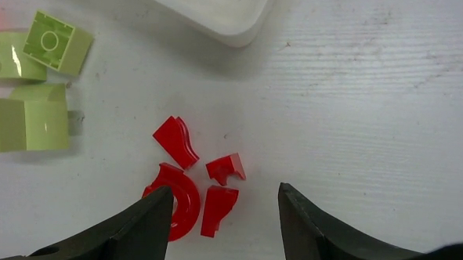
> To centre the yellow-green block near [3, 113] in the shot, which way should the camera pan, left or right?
left
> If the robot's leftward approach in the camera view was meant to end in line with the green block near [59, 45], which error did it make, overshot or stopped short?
stopped short
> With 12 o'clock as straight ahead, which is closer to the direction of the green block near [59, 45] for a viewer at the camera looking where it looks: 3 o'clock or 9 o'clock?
9 o'clock
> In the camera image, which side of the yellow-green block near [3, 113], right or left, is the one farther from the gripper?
left
